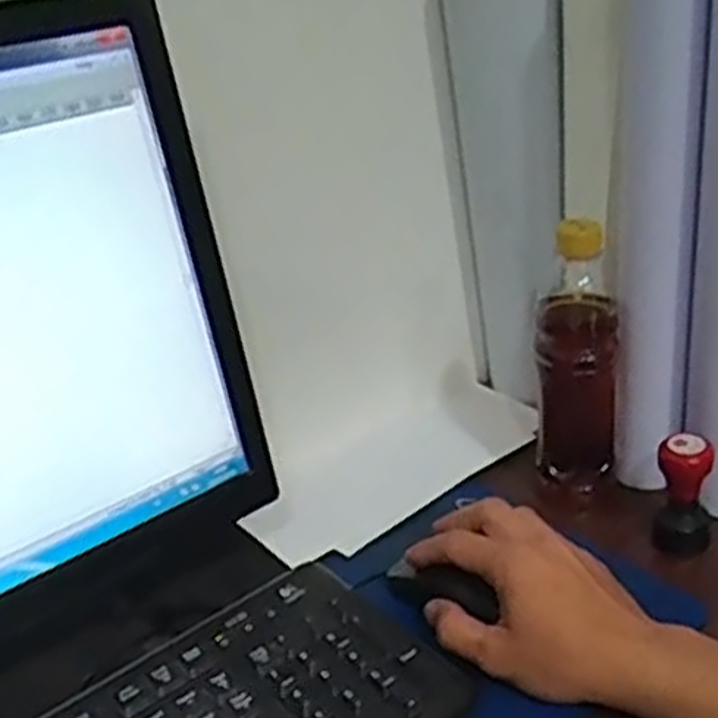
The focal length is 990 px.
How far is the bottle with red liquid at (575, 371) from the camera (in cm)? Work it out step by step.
Edges: (575, 218), (575, 490)
Real size ≈ 17.9 cm
Size in the image = 490 - 218 = 272 px
Distance = focal length · real size / size in the image = 990 · 17.9 / 272 = 65.2 cm
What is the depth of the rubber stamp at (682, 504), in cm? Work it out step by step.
Edges: (687, 432), (679, 557)
Real size ≈ 7.9 cm
Size in the image = √((687 - 679)² + (557 - 432)²) = 125 px
Distance = focal length · real size / size in the image = 990 · 7.9 / 125 = 62.6 cm
